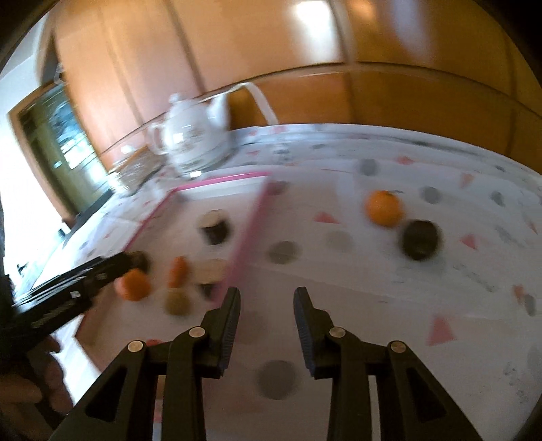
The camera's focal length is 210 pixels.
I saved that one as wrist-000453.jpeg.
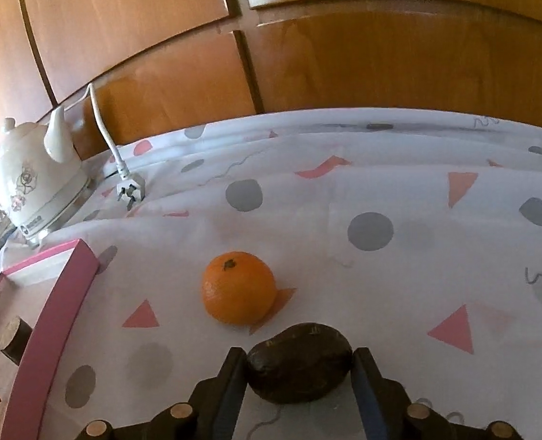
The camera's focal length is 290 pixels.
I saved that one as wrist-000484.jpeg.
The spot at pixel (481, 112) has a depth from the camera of 0.268 m.
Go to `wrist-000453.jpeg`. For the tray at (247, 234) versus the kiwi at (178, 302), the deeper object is the tray.
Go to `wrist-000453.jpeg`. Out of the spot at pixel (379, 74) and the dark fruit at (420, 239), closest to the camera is the dark fruit at (420, 239).
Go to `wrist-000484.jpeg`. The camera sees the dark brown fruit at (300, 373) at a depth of 0.094 m.
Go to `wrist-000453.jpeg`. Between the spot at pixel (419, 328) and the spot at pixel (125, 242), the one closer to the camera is the spot at pixel (419, 328).
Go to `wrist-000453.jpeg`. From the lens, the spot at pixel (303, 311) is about 0.092 m away.
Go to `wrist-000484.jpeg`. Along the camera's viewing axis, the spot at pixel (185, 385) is 0.127 m out.
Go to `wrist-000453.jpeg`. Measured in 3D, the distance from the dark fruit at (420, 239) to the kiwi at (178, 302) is 0.225 m.
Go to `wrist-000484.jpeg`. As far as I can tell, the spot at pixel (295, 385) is 0.094 m from the camera.
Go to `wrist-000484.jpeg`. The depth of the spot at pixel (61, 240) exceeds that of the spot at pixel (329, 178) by 0.067 m.
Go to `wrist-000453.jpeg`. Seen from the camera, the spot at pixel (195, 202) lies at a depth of 0.332 m.
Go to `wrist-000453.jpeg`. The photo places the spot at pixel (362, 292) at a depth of 0.157 m.
